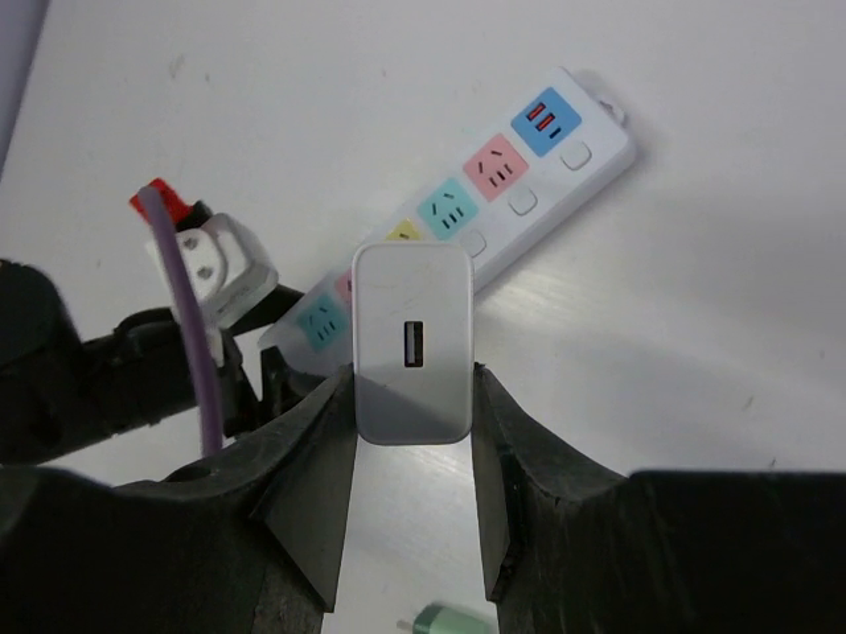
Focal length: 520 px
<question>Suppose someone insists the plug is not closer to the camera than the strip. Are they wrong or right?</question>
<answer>wrong</answer>
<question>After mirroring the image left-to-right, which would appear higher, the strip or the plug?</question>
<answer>the strip</answer>
